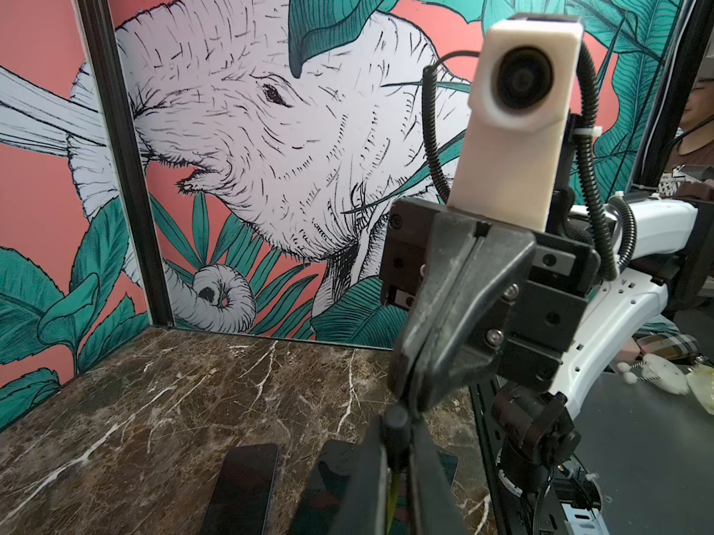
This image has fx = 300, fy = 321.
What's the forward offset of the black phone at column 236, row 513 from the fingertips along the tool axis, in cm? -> ~12.9 centimeters
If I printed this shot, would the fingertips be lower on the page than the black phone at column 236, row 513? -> no
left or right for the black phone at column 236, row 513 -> left
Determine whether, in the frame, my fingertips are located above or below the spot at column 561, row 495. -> above
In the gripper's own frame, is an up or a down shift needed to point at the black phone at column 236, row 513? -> down
